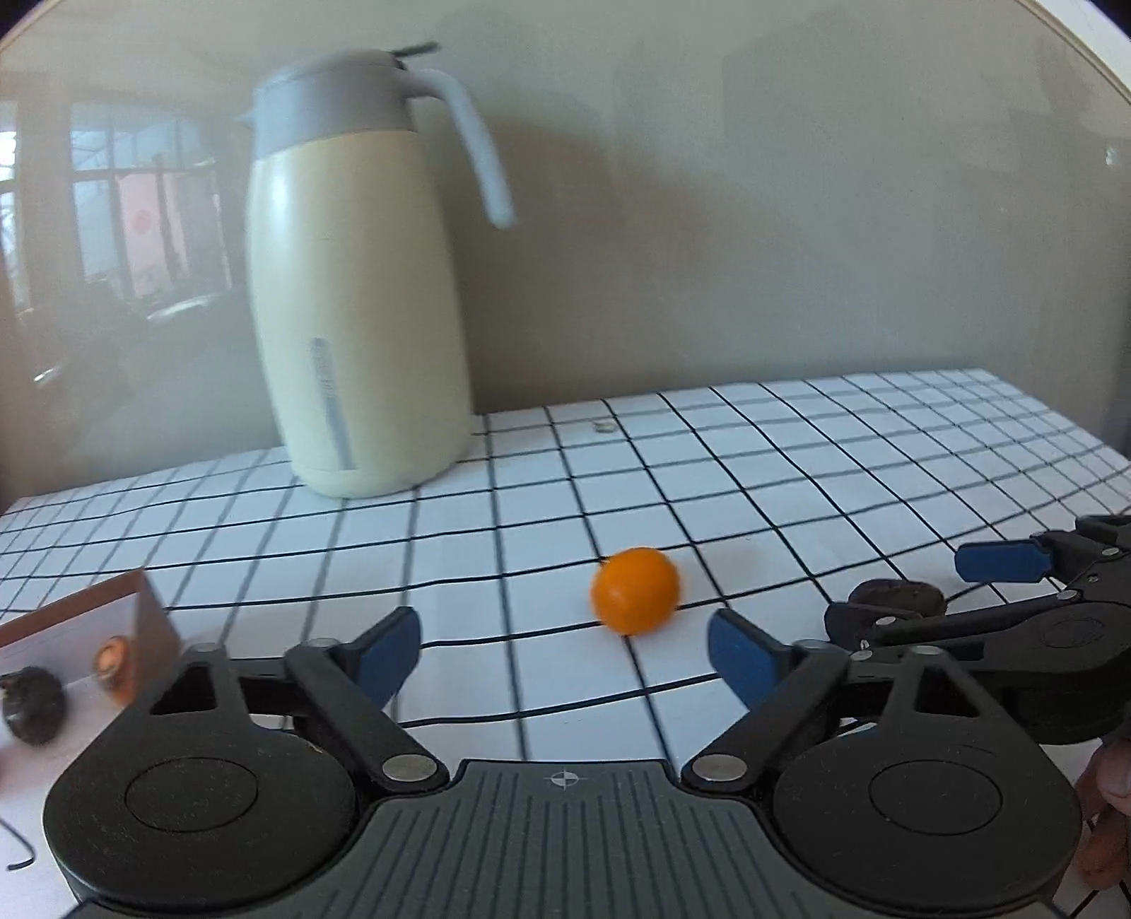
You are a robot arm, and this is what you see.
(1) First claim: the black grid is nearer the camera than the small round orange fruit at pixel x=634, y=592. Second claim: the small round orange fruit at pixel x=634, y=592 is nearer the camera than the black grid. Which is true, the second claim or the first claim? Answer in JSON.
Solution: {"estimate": "the second claim"}
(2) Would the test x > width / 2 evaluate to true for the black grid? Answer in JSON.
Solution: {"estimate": "yes"}
